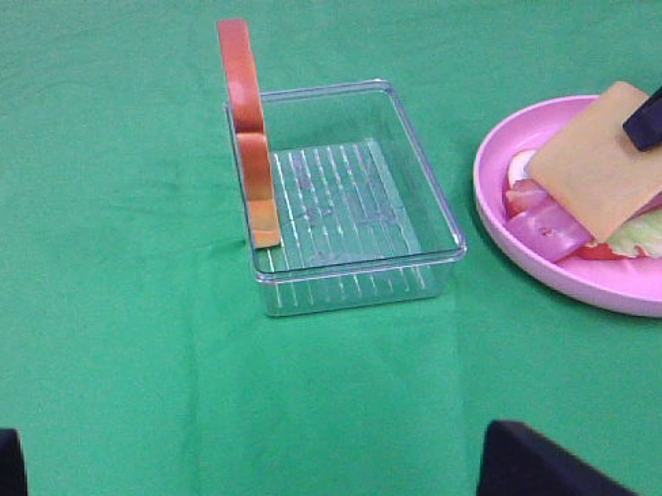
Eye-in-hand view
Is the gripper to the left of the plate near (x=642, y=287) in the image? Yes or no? yes
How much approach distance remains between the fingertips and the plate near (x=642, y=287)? Still 31cm.
